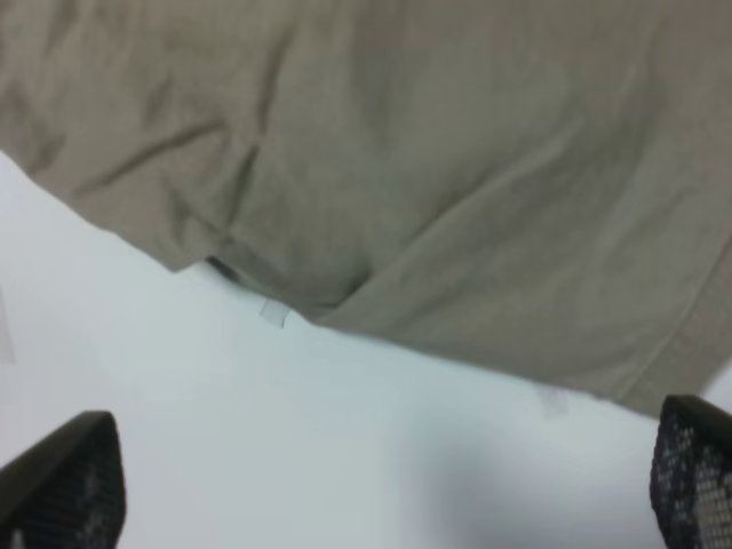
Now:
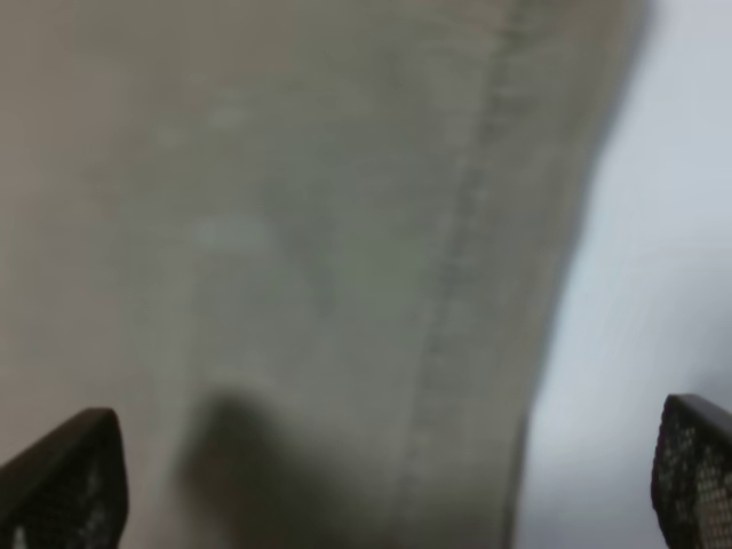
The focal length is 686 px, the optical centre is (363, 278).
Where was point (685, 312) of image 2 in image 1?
out of view
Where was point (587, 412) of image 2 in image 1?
out of view
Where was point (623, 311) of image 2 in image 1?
out of view
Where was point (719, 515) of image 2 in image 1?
on the gripper
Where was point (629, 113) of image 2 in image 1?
out of view
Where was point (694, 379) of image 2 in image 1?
out of view
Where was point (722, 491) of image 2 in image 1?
on the gripper
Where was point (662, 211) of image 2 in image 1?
out of view
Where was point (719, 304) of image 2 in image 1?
out of view
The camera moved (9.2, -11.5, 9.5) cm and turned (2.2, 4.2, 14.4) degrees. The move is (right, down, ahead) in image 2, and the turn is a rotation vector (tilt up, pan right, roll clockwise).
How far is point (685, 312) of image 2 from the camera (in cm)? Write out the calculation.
Same point in image 1: out of view, so can't triangulate
Depth by eye ≈ 16.0 cm
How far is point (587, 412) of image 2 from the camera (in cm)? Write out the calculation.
Same point in image 1: out of view, so can't triangulate
Depth by eye ≈ 16.1 cm
